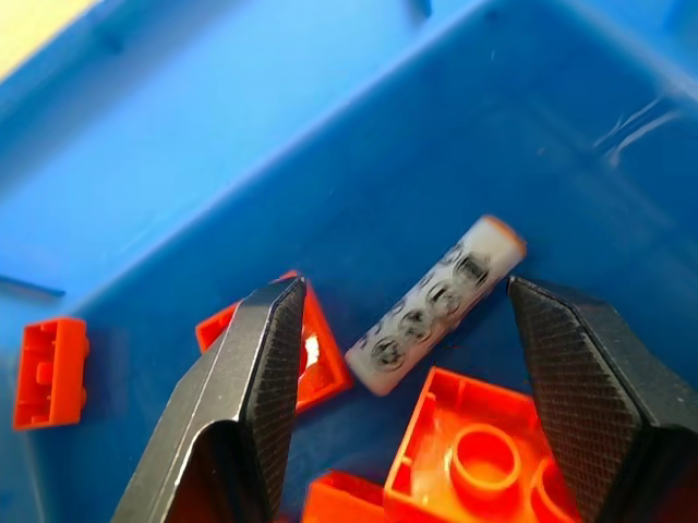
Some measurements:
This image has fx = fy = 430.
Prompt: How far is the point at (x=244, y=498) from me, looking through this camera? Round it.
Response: approximately 0.06 m

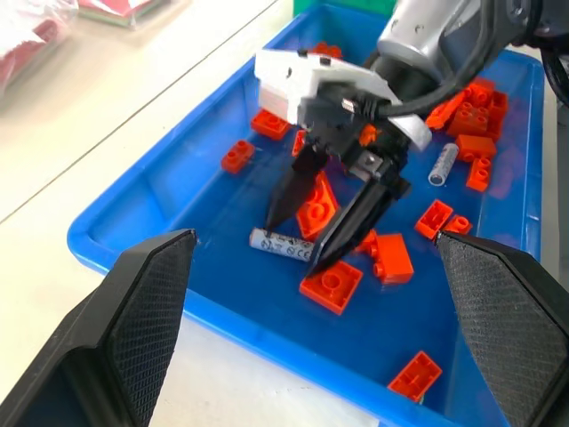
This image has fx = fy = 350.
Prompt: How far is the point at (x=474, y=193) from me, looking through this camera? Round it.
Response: approximately 0.28 m

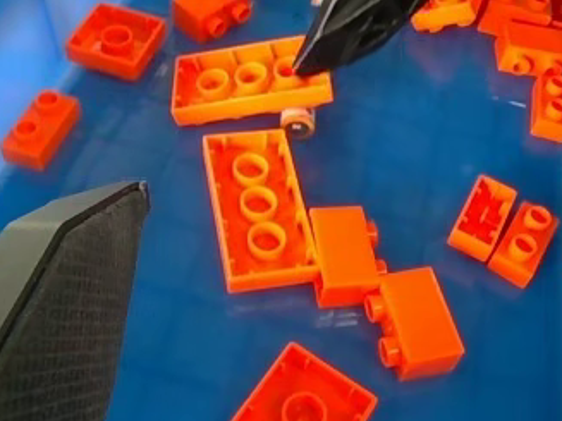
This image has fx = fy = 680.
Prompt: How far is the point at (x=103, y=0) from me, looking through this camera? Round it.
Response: approximately 0.28 m

